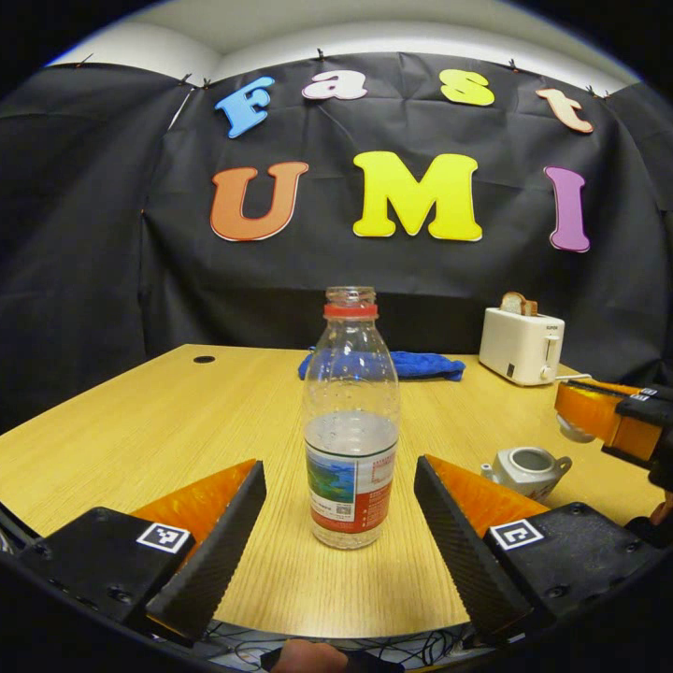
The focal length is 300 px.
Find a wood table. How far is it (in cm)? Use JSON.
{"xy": [168, 421], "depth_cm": 34.8}
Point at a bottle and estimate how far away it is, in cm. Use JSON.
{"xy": [351, 421], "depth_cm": 15.0}
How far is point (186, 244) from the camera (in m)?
0.729
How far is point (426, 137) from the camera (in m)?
0.598
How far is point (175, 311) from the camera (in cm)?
78.8
